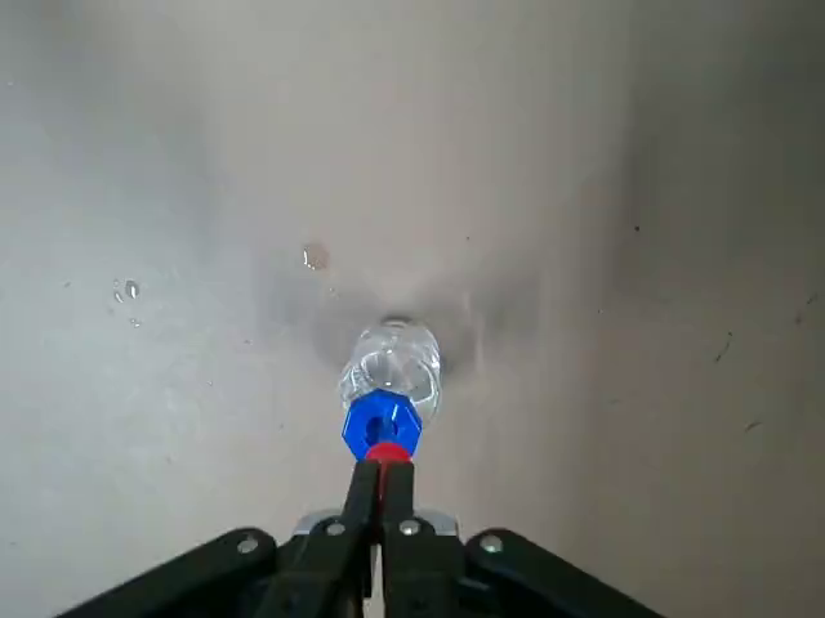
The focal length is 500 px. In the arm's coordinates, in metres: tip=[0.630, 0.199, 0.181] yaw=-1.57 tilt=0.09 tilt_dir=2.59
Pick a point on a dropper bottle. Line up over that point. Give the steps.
Dropper bottle: at (393, 366)
Where the gripper would land: (403, 401)
Offset right in the image ~ -0.008 m
Offset up in the image ~ 0.005 m
Image right, in the arm's axes = (cos(yaw), sin(yaw)) = (cos(-1.57), sin(-1.57)) = (0.001, -1.000)
Image up, in the arm's axes = (-sin(yaw), cos(yaw)) = (1.000, 0.001)
Move = offset right * image right + offset up * image up = -0.008 * (0.001, -1.000) + 0.005 * (1.000, 0.001) = (0.005, 0.008) m
Goal = tip + move = (0.630, 0.199) + (0.005, 0.008) = (0.635, 0.207) m
Distance to move = sqrt(0.005**2 + 0.008**2) = 0.009 m
Already lined up (within 0.02 m)? 0.009 < 0.02, so yes
